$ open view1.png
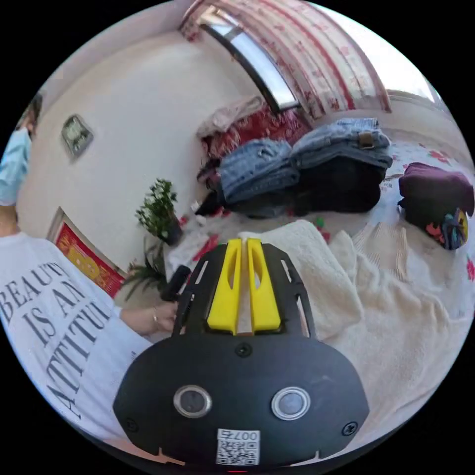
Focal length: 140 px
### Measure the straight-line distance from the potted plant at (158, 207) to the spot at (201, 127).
90.9cm

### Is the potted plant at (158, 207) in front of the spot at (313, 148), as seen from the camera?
no

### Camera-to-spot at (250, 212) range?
64.0cm

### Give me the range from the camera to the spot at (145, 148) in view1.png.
95.7cm

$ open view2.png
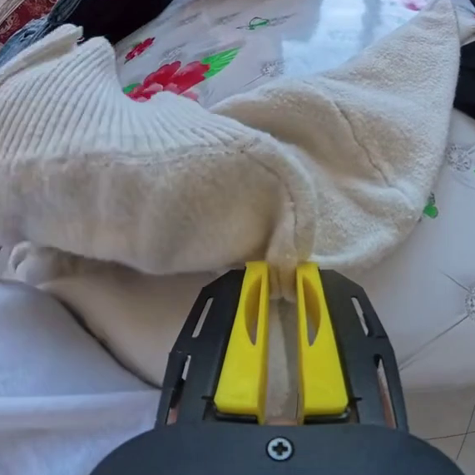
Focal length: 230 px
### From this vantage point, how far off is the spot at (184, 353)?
7.2cm

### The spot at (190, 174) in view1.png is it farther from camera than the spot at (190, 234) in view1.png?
yes

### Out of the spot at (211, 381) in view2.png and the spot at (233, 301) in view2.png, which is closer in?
the spot at (211, 381) in view2.png

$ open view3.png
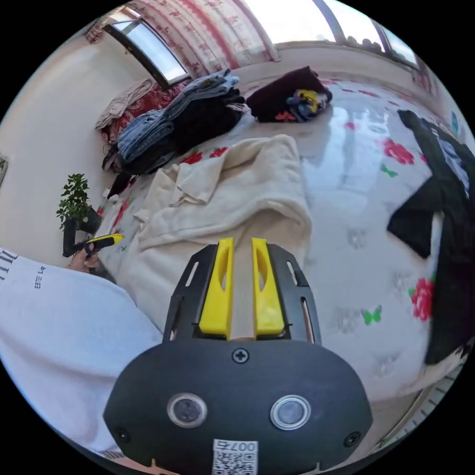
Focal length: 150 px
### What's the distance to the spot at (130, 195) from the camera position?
71.9cm

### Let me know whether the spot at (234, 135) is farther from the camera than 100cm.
no

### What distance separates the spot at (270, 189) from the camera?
25.0cm

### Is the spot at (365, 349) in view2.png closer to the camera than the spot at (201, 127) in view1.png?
yes

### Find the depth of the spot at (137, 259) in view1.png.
122.1cm

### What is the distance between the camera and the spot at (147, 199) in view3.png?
46.1cm

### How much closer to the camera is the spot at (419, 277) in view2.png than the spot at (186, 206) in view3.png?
21.9cm

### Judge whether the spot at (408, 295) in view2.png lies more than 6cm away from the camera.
yes

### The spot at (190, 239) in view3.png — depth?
31.7cm

